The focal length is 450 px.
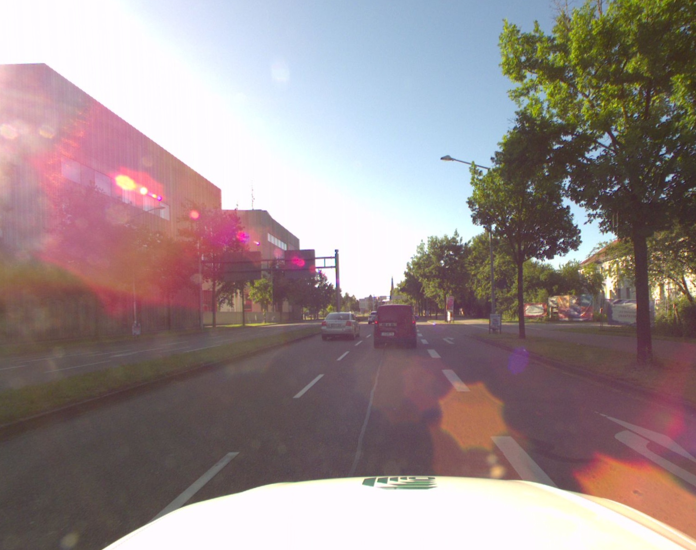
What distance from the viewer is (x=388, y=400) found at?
24.5 ft

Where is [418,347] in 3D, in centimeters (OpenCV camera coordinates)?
(305, 300, 1827)

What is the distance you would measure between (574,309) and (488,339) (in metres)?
26.1

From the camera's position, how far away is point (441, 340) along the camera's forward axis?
22.0 metres

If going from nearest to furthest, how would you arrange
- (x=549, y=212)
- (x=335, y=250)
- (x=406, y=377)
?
(x=406, y=377), (x=549, y=212), (x=335, y=250)

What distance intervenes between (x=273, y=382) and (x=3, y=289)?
32467 mm

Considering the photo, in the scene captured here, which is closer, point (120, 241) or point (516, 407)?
point (516, 407)

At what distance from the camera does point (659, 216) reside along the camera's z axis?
9.21m

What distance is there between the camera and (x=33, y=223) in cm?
3694

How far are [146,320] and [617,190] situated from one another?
1982 inches

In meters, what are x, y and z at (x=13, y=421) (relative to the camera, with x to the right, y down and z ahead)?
(-4.28, 1.89, 6.13)

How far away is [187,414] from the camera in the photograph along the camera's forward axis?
7.00 m

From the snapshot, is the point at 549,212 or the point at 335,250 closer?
the point at 549,212

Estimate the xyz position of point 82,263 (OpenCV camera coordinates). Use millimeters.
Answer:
(-17331, -667, 31711)

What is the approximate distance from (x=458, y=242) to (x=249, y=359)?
36826mm

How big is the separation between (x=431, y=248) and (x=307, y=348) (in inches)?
1278

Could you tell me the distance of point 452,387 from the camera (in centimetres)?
855

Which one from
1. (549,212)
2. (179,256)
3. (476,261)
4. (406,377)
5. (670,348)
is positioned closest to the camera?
(406,377)

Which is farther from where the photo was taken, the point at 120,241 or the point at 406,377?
the point at 120,241

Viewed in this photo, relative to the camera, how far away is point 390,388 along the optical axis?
8632 mm

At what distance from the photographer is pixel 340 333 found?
73.0 ft

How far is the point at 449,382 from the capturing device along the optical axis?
9083 mm

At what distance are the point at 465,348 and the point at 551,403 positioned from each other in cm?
1057
